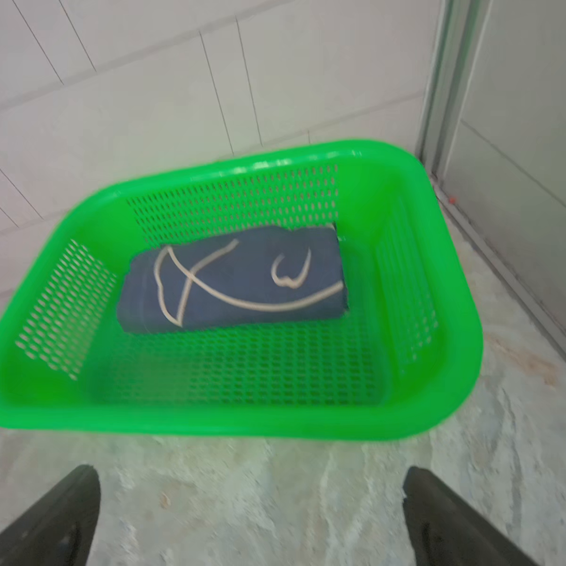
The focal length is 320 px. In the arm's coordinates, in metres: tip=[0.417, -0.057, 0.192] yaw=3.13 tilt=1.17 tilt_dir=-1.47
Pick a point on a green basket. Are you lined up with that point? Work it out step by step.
Green basket: at (203, 420)
Spot straight below the gripper: (316, 536)
Offset right in the picture: about -0.055 m
Offset up in the picture: about 0.049 m
Picture right, in the arm's axes = (cos(yaw), sin(yaw)) = (cos(3.13), sin(3.13)) = (-1.000, 0.012)
Picture up, in the arm's axes = (-sin(yaw), cos(yaw)) = (-0.012, -1.000)
Move = offset right * picture right + offset up * picture up = -0.055 * (-1.000, 0.012) + 0.049 * (-0.012, -1.000) = (0.054, -0.050) m
New position = tip + move = (0.417, -0.057) + (0.054, -0.050) = (0.471, -0.107) m
Length of the move = sqrt(0.054^2 + (-0.050)^2) = 0.074 m
Lined up (within 0.02 m)? 0.074 >= 0.02, so no
